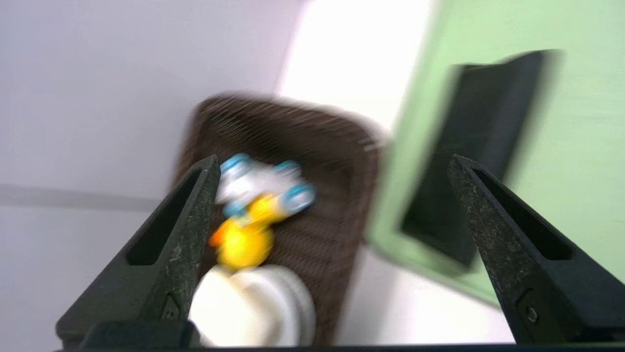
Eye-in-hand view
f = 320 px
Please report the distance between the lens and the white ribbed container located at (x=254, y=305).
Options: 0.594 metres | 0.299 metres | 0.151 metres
0.299 metres
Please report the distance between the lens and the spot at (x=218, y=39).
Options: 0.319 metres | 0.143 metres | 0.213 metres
0.319 metres
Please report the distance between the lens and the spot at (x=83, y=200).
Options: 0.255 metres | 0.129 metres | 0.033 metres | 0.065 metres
0.255 metres
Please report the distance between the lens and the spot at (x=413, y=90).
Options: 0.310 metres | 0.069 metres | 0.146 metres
0.310 metres
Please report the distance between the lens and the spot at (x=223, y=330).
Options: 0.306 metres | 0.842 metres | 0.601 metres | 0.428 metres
0.306 metres
